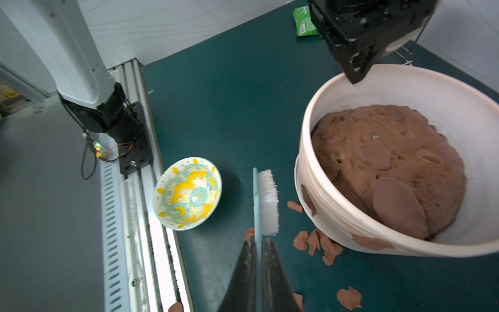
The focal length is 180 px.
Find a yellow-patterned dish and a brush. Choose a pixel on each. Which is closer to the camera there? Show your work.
Yellow-patterned dish: at (188, 192), depth ≈ 34.9 cm
Brush: at (266, 200), depth ≈ 10.8 cm
Comparison: 10.8 < 34.9
Closer to the camera: brush
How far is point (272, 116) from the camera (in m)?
0.436
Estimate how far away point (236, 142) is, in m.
0.411
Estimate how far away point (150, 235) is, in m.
0.340
